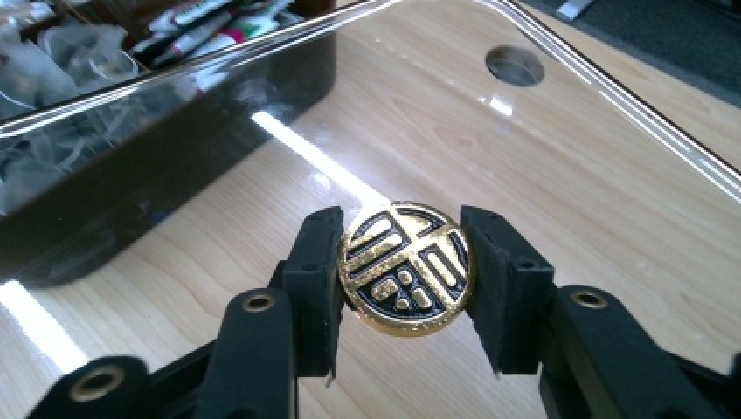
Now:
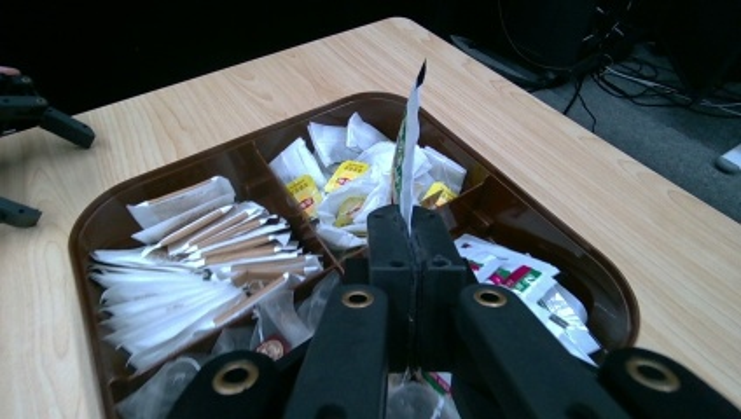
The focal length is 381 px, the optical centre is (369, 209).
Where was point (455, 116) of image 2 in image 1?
out of view
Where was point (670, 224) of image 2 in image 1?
out of view
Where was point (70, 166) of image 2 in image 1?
out of view
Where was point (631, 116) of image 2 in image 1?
out of view
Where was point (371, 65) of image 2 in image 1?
out of view
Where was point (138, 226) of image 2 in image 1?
out of view
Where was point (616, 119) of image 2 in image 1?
out of view
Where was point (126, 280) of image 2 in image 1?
out of view
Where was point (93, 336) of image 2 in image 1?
out of view
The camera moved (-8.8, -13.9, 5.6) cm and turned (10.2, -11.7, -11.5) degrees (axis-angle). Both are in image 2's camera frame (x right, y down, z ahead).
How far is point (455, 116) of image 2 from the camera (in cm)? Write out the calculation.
Match in image 1: out of view, so can't triangulate
Estimated depth ≈ 40.0 cm
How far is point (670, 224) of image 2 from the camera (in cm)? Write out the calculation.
Match in image 1: out of view, so can't triangulate
Estimated depth ≈ 31.2 cm
